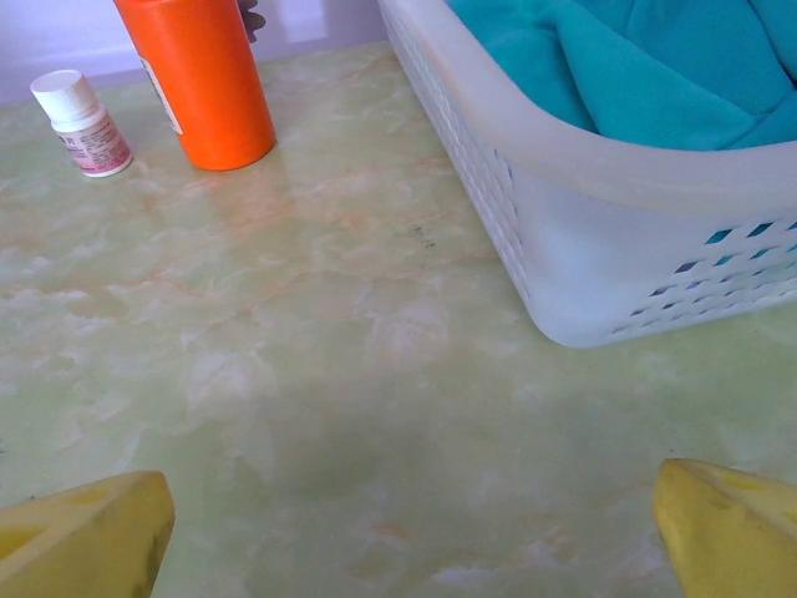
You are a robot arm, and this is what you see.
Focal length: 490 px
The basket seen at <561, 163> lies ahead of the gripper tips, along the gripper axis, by 1.5 cm.
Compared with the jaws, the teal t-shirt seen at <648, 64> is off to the right.
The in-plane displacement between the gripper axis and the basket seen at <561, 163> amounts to 2.5 cm right and 5.9 cm up.
